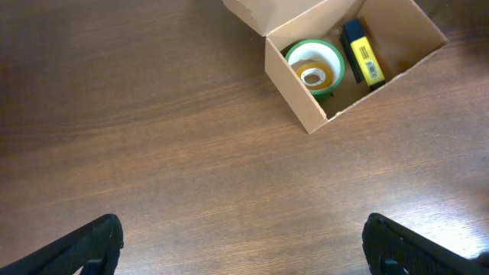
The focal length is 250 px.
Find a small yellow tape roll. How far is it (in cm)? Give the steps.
Pixel: (316, 69)
Opposite edges: (311, 62), (320, 89)
Apparent size = sqrt((320 - 311)**2 + (89 - 62)**2) = 28 px
Real size ~ 4.8 cm
Distance from the camera = focal length * real size / apparent size = 250 * 4.8 / 28 = 42.9 cm
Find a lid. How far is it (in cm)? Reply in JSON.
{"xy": [265, 14], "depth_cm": 33.5}
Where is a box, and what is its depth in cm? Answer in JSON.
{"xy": [406, 38], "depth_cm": 37.0}
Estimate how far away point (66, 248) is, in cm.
6.7
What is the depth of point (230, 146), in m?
0.409
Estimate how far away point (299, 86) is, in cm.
32.5
